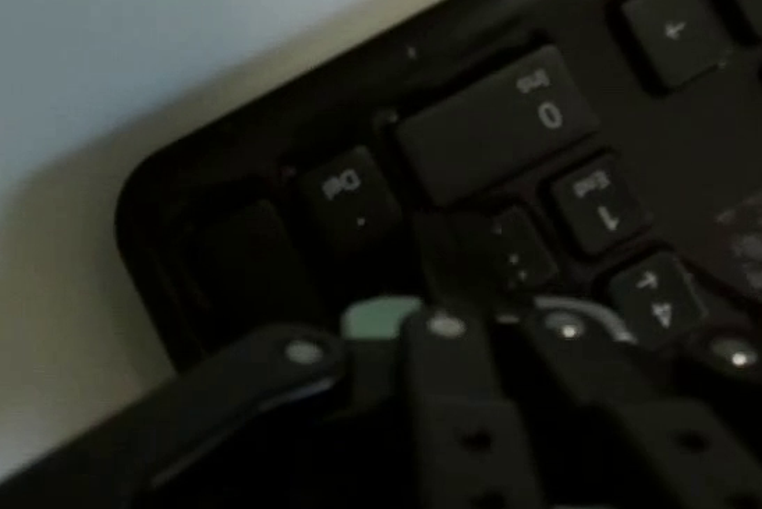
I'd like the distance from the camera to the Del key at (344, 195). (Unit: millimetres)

175

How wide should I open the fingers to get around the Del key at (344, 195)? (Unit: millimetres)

14

